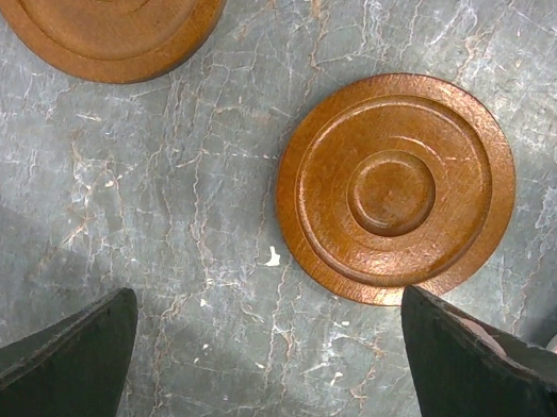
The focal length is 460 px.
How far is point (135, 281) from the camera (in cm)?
24.9
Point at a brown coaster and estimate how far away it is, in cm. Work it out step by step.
Pixel: (398, 177)
Endpoints: (279, 220), (511, 156)
Apparent size = √((511 − 279)² + (220 − 156)²) = 241 px
Real size ≈ 10.8 cm
Distance = focal length × real size ÷ apparent size = 460 × 10.8 ÷ 241 = 20.6 cm
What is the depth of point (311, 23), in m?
0.205
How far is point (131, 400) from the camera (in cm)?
27.1
